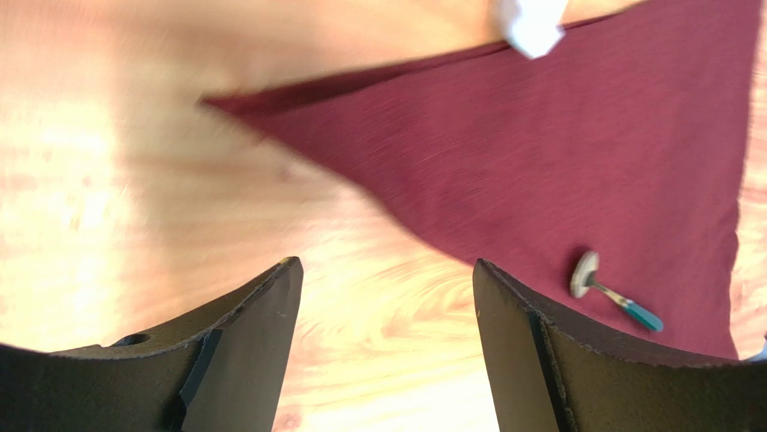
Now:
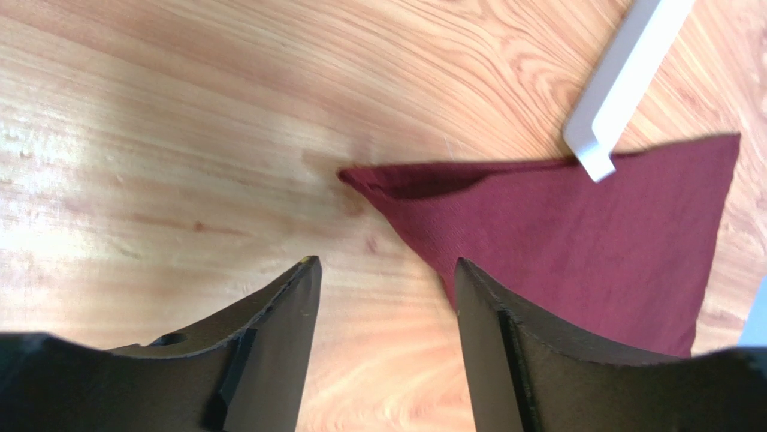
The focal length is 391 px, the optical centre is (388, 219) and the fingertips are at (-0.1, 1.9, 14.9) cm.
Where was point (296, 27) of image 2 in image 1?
out of view
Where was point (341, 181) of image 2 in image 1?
[226, 113]
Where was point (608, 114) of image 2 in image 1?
out of view
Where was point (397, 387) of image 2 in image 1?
[362, 309]
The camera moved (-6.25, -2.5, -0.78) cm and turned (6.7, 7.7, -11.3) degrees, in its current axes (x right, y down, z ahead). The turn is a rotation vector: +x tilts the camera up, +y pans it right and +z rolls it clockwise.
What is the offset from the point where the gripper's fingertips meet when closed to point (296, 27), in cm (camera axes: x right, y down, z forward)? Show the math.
Match in image 1: out of view, so can't triangulate
Depth by eye ≈ 14.6 cm
Right of the camera = (x − centre x) × depth / focal length = (296 − 388) × 14.6 / 391 = -3.4 cm
Down from the camera = (y − centre y) × depth / focal length = (27 − 219) × 14.6 / 391 = -7.2 cm
Offset = (right, down, depth) − fingertips = (-3.4, -7.2, 14.6) − (-0.1, 1.9, 14.9) = (-3.3, -9.1, -0.3) cm
Between the fingers? no
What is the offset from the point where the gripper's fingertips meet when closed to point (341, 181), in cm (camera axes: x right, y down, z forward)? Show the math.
Match in image 1: (226, 113)
Lens distortion: small
With the camera's turn undone = (226, 113) rotated by (-6.7, -7.7, 11.3) degrees = (188, 120)
Parallax in x = 188 − 341 = -153 px
Pixels from centre = 188 − 388 = -200 px
Depth = (focal length × move right − pixels from centre × move ahead) / parallax = (391 × (-6.25) − (-200) × (-0.78)) / (-153) = (-2443.75 − 156) / (-153) = -2599.75 / (-153) = 17.0 cm
Right of the camera = (x − centre x) × depth / focal length = (341 − 388) × 17.0 / 391 = -2.0 cm
Down from the camera = (y − centre y) × depth / focal length = (181 − 219) × 17.0 / 391 = -1.7 cm
Offset = (right, down, depth) − fingertips = (-2.0, -1.7, 17.0) − (-0.1, 1.9, 14.9) = (-1.9, -3.6, 2.1) cm
Between the fingers? no
